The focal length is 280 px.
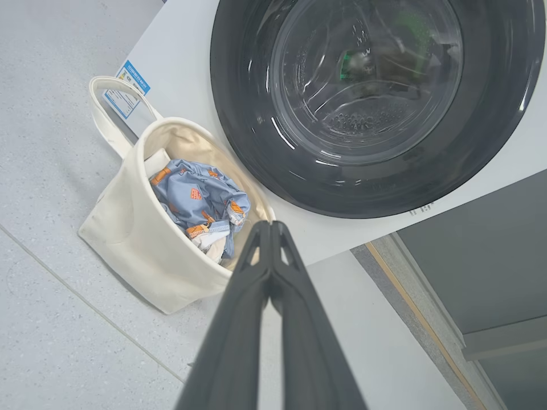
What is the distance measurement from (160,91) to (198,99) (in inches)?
3.44

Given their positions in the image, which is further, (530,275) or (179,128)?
(530,275)

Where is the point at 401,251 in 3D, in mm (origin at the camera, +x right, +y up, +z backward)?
(731, -267, -1586)

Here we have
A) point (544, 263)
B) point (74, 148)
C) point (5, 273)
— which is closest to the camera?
point (5, 273)

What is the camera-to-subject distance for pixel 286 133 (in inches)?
20.66

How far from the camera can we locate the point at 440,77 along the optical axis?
16.36 inches

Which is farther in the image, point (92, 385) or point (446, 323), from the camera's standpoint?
point (446, 323)

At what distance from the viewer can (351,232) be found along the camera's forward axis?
0.606 m

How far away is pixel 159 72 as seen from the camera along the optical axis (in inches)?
21.61

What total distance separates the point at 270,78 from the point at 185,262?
0.346 meters

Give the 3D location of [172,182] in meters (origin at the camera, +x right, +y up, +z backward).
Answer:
(-0.171, 0.038, -0.478)

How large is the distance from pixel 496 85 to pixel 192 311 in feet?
2.157

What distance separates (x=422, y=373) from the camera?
141.1 cm

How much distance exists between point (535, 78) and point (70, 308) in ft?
2.443

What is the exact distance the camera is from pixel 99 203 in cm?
44.6

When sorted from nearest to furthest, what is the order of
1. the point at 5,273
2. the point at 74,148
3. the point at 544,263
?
1. the point at 5,273
2. the point at 74,148
3. the point at 544,263

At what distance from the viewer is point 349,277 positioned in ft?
4.122

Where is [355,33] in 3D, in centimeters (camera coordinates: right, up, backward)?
(13.2, 27.5, -43.4)

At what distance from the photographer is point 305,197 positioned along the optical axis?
1.815 ft

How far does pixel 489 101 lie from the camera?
391 millimetres

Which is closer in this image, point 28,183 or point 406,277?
point 28,183

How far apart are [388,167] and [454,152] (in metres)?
0.104

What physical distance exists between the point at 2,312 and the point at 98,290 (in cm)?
12.7
